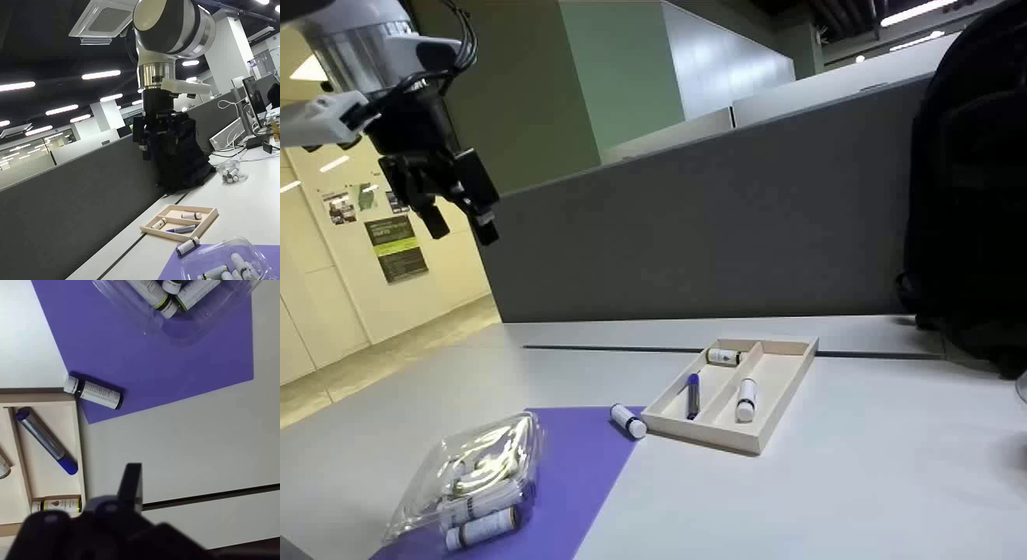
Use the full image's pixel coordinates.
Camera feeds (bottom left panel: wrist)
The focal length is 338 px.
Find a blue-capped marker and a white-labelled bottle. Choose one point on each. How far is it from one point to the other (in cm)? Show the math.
Blue-capped marker: at (46, 439), depth ≈ 49.4 cm
White-labelled bottle: at (100, 394), depth ≈ 45.7 cm
Offset in the image plane ≈ 10.6 cm
Depth offset = 49.4 − 45.7 = 3.7 cm
Distance = √(offset in the image plane² + depth offset²) = √(10.6² + 3.7²) = 11.2 cm
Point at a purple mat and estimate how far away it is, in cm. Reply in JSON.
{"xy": [160, 373], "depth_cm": 48.1}
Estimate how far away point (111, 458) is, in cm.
55.4
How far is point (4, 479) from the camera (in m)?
0.534
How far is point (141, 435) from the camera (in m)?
0.539
